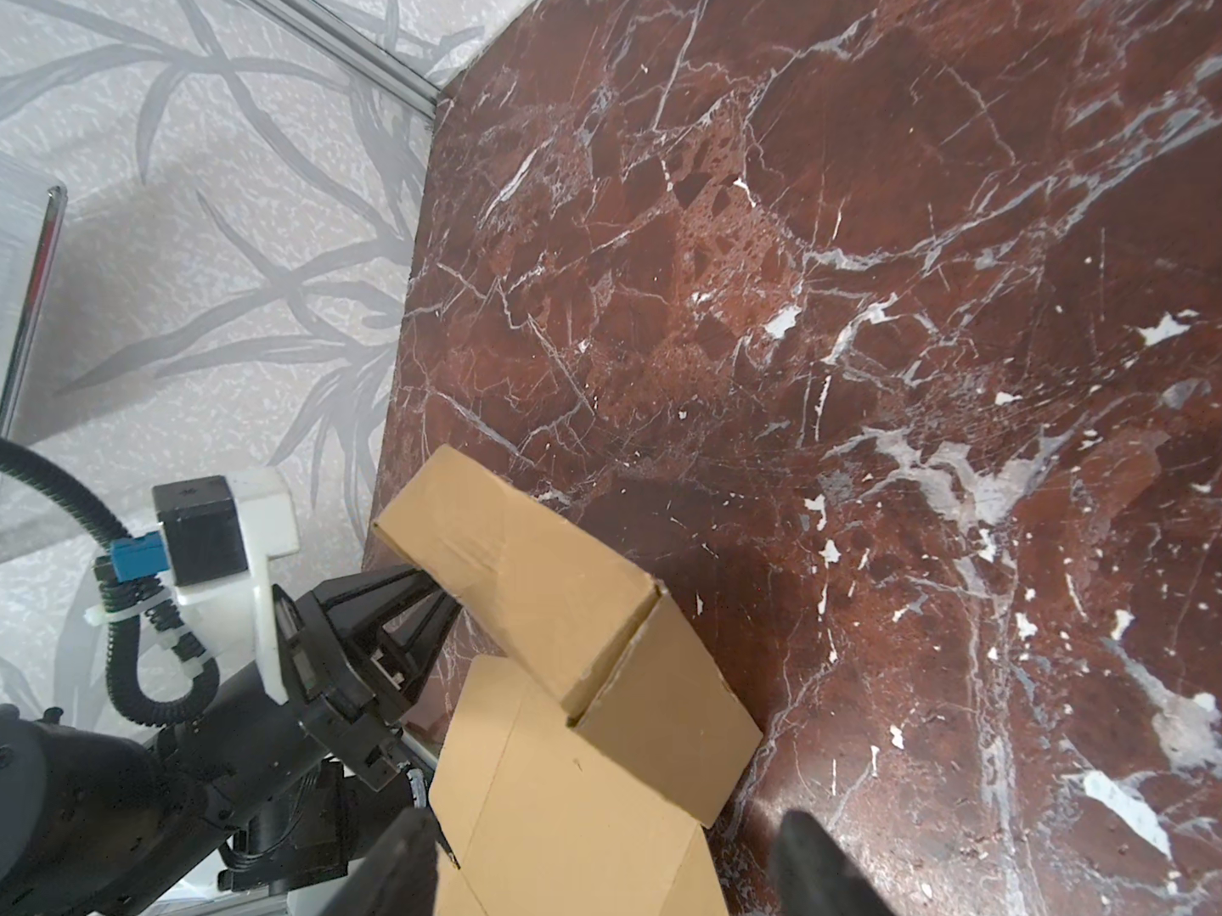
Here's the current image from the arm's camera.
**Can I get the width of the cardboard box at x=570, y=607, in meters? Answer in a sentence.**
The width of the cardboard box at x=570, y=607 is 0.053 m.

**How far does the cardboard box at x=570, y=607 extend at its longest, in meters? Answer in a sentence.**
Taking its longest dimension, the cardboard box at x=570, y=607 measures about 0.209 m.

